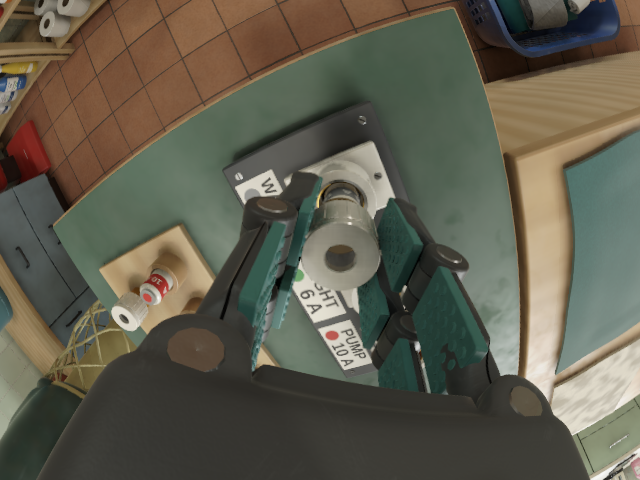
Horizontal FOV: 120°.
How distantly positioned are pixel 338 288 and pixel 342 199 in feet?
0.151

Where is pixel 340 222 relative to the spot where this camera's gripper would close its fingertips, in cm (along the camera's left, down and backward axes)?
(0.1, -1.2, 1.1)

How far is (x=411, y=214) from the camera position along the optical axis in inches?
4.59

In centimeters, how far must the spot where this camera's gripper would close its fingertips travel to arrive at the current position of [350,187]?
6.9

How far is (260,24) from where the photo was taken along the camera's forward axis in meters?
0.858

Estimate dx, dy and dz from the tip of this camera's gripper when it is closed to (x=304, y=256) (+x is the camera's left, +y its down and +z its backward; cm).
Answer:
(1.5, 0.1, 0.3)

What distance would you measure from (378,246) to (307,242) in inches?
1.13

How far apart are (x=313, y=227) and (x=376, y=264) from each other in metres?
0.030

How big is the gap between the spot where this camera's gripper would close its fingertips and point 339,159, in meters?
0.094

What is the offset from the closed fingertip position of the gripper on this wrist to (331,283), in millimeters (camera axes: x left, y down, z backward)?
(4, 13, -2)

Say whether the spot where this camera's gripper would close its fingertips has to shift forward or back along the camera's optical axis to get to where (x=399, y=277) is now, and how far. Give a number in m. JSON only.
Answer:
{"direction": "back", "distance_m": 0.029}

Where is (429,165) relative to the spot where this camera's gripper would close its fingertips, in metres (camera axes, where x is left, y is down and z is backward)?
(-0.078, -0.065, -0.098)

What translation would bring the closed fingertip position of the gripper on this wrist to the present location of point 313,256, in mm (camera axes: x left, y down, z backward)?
(11, 1, 3)

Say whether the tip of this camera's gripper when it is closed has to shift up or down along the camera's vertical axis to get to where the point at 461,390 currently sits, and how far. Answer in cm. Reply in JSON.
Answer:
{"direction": "down", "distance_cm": 2.6}

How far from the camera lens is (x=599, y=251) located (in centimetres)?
22.6

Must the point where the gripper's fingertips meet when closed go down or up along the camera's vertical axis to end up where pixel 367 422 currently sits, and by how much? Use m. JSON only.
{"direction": "down", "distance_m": 0.017}

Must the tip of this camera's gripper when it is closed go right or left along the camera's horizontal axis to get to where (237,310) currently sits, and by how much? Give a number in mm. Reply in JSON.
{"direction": "left", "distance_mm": 24}

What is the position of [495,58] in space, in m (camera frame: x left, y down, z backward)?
(-0.637, -0.659, -0.843)

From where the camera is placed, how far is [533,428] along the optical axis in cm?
3.4

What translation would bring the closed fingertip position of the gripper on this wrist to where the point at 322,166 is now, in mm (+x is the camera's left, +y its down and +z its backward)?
(7, -55, -72)
